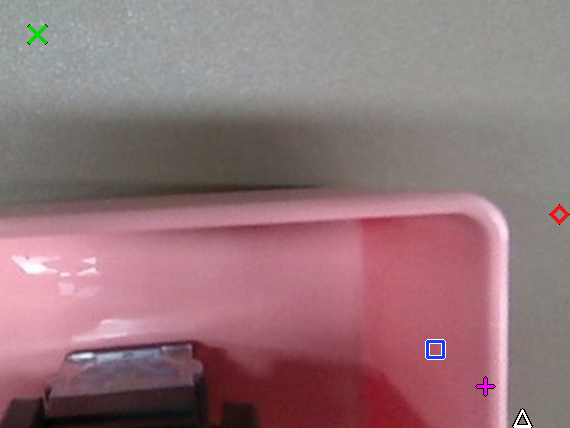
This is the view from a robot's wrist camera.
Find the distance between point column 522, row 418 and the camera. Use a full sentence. From the viewpoint of this photo, point column 522, row 418 is 0.215 m away.
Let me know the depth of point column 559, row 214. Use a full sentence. In this image, the depth of point column 559, row 214 is roughly 0.207 m.
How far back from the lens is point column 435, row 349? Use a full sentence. From the lens, point column 435, row 349 is about 0.165 m away.
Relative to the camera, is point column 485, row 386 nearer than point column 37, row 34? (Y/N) Y
